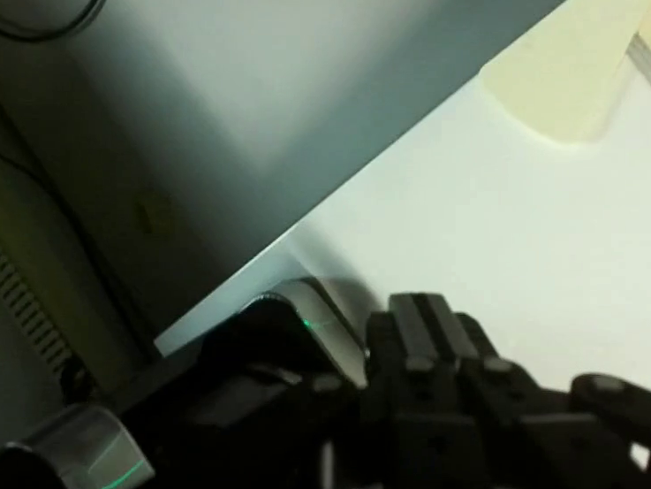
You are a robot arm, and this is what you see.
Q1. I'd like the distance from the camera to the spot at pixel column 633, row 157. (Unit: cm) No need to be exact.
A1. 41 centimetres

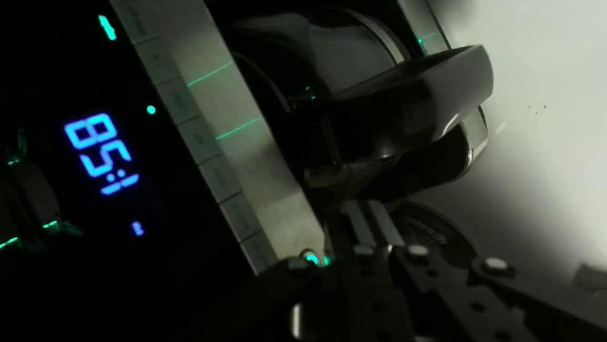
Q2. I'd like the distance from the camera to the spot at pixel column 498, row 51. (Unit: cm) No need to be exact.
A2. 35 centimetres

